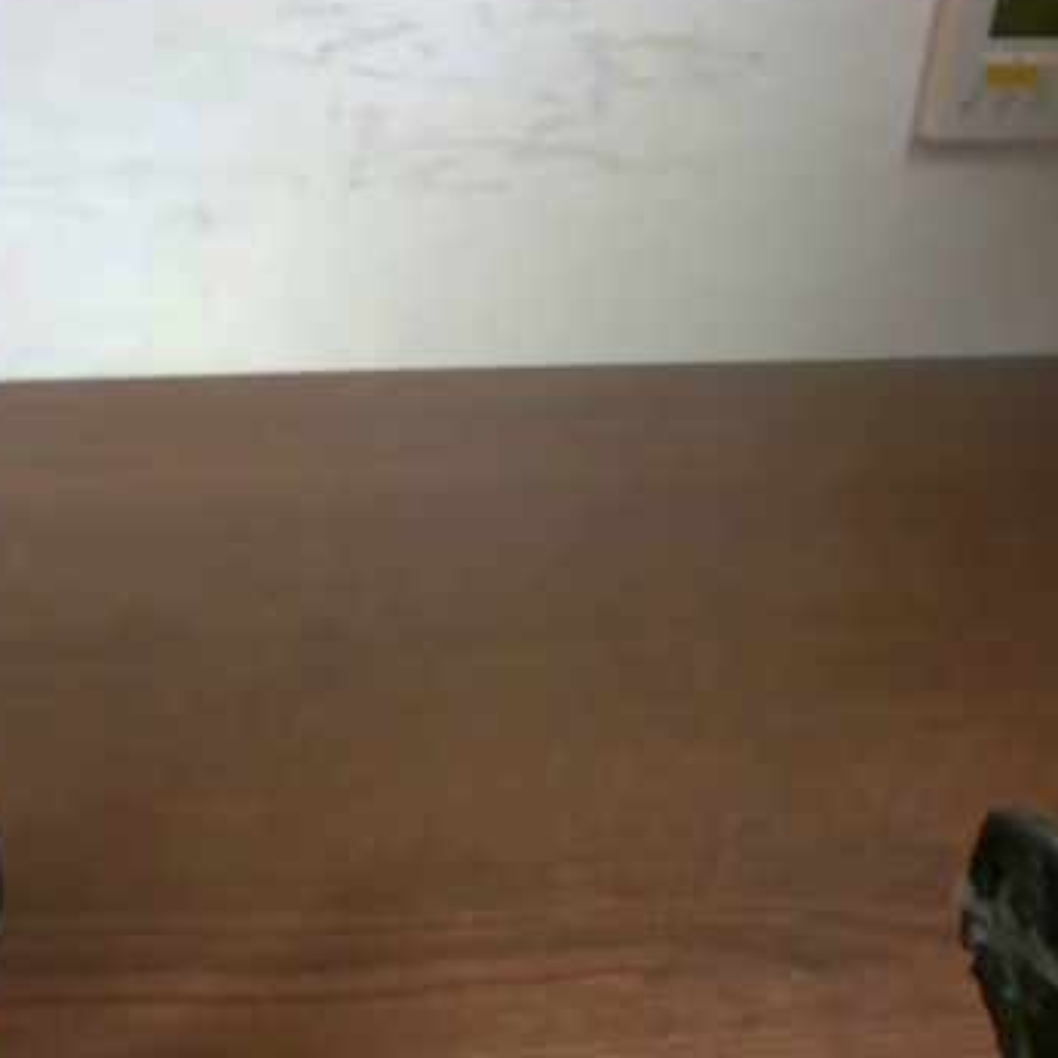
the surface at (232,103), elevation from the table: 6 in.
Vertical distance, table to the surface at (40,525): 0 in.
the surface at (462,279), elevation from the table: 2 in.
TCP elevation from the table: 7 in.
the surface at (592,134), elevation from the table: 6 in.
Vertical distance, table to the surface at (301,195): 4 in.
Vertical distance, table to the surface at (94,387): 0 in.
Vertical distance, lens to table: 10 in.
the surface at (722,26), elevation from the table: 8 in.
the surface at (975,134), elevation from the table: 6 in.
